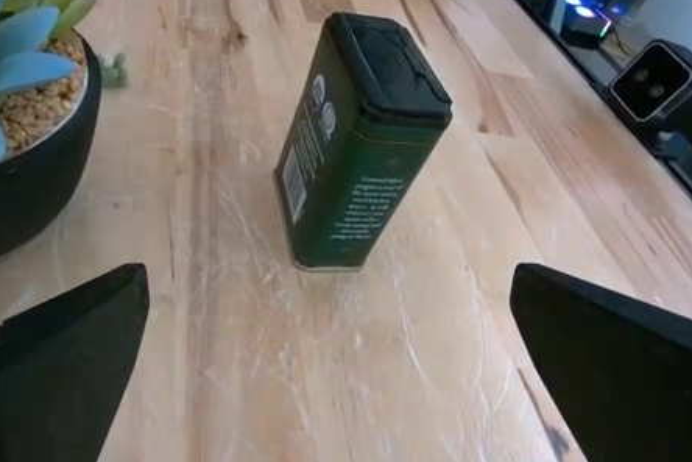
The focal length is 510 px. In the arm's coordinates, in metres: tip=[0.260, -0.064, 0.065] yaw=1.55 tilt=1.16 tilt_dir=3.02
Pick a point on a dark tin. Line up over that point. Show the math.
Dark tin: at (360, 142)
Where the gripper would land: (251, 428)
Error right in the image: about 0.019 m
Error up in the image: about 0.064 m
Image right, in the arm's axes = (cos(yaw), sin(yaw)) = (cos(1.55), sin(1.55)) = (0.021, 1.000)
Image up, in the arm's axes = (-sin(yaw), cos(yaw)) = (-1.000, 0.021)
Move = error right * image right + error up * image up = 0.019 * (0.021, 1.000) + 0.064 * (-1.000, 0.021) = (-0.064, 0.020) m
New position = tip + move = (0.260, -0.064) + (-0.064, 0.020) = (0.196, -0.044) m
Distance to move = sqrt((-0.064)^2 + 0.020^2) = 0.067 m
Lined up before the move (within 0.02 m)? 0.067 >= 0.02, so no
